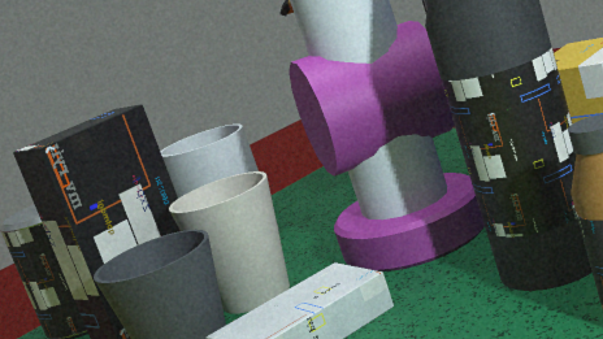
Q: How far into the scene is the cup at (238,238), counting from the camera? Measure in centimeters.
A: 73.9 cm
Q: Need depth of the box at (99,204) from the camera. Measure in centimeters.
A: 75.7 cm
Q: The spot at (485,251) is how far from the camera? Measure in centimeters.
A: 71.3 cm
